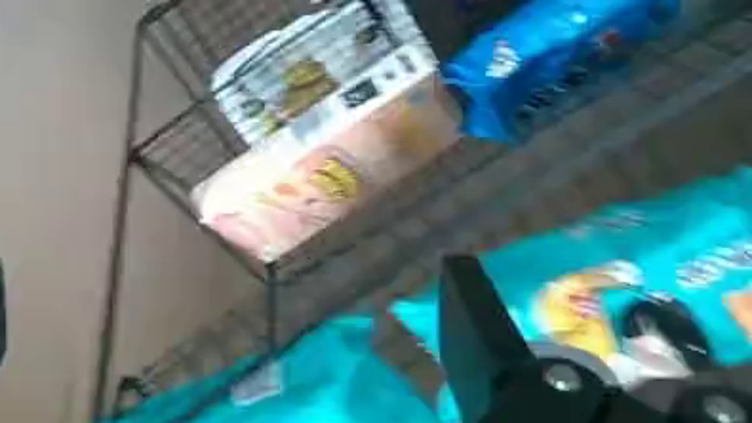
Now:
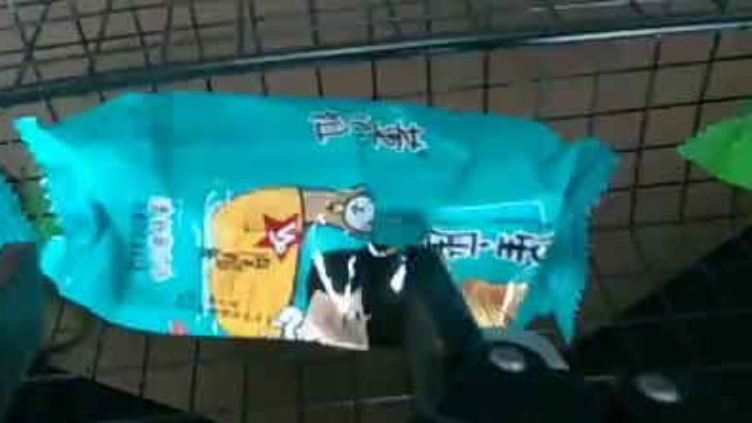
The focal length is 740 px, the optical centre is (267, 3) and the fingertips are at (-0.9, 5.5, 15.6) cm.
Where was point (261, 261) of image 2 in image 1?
[581, 328]
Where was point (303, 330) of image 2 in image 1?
[635, 370]
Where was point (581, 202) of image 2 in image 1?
out of view
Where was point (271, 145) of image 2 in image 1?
[547, 259]
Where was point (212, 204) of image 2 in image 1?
[533, 303]
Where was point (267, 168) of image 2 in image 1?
[552, 272]
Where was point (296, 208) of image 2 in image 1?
[583, 285]
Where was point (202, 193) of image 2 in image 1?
[524, 299]
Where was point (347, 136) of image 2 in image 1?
[590, 234]
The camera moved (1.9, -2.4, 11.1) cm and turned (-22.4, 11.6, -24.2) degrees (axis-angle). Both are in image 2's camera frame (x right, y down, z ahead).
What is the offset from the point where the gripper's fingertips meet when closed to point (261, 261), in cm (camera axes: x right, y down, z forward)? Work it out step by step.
Match in image 1: (581, 328)
Lens distortion: small
Without the rotation = (581, 328) rotated by (22.4, -11.6, 24.2) degrees = (317, 74)
Parallax in y = 74 - 261 = -187 px
Pixels from centre = 74 - 3 = 71 px
Depth = (focal length · move down - pixels from centre · move ahead) / parallax = (740 · (-2.4) - 71 · 11.1) / (-187) = (-1776 - 788.1) / (-187) = -2564.1 / (-187) = 13.7 cm
Right of the camera = (x - centre x) · depth / focal length = (261 - 267) · 13.7 / 740 = -0.1 cm
Down from the camera = (y - centre y) · depth / focal length = (261 - 3) · 13.7 / 740 = 4.8 cm
Offset = (right, down, depth) - fingertips = (-0.1, 4.8, 13.7) - (-0.9, 5.5, 15.6) = (0.8, -0.7, -1.9) cm
If I closed now, would that point be between the fingertips? yes
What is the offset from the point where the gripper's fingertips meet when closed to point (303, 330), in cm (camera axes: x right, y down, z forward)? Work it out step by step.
Match in image 1: (635, 370)
Lens distortion: small
Without the rotation = (635, 370) rotated by (22.4, -11.6, 24.2) degrees = (340, 117)
Parallax in y = 117 - 330 = -213 px
Pixels from centre = 117 - 3 = 114 px
Depth = (focal length · move down - pixels from centre · move ahead) / parallax = (740 · (-2.4) - 114 · 11.1) / (-213) = (-1776 - 1265.4) / (-213) = -3041.4 / (-213) = 14.3 cm
Right of the camera = (x - centre x) · depth / focal length = (303 - 267) · 14.3 / 740 = 0.7 cm
Down from the camera = (y - centre y) · depth / focal length = (330 - 3) · 14.3 / 740 = 6.3 cm
Offset = (right, down, depth) - fingertips = (0.7, 6.3, 14.3) - (-0.9, 5.5, 15.6) = (1.6, 0.8, -1.3) cm
If I closed now, would that point be between the fingertips? yes
